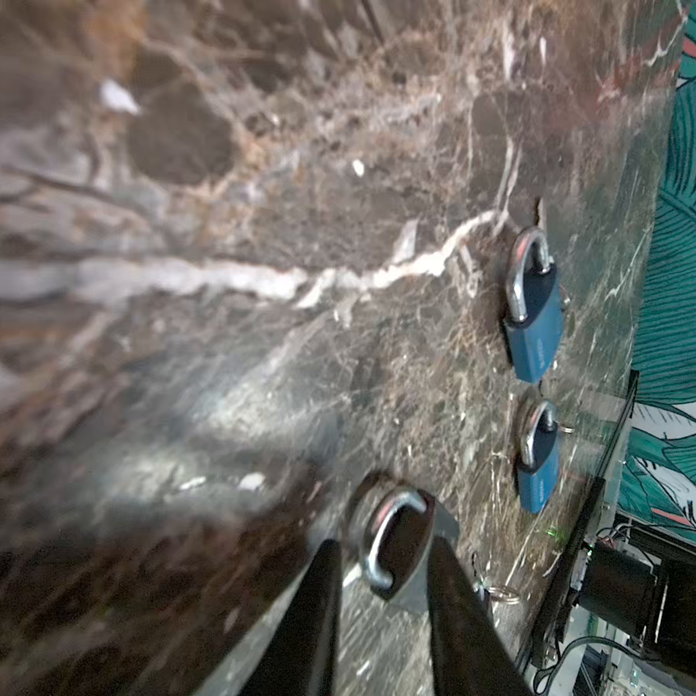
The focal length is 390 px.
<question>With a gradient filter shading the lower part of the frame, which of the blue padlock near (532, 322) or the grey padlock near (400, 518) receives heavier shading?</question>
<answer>the grey padlock</answer>
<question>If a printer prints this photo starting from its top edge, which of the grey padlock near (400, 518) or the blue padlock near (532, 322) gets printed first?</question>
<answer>the blue padlock</answer>
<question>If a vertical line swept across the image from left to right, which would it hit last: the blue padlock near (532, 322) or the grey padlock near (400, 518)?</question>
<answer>the blue padlock</answer>
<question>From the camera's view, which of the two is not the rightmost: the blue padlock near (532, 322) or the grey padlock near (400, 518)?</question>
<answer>the grey padlock</answer>
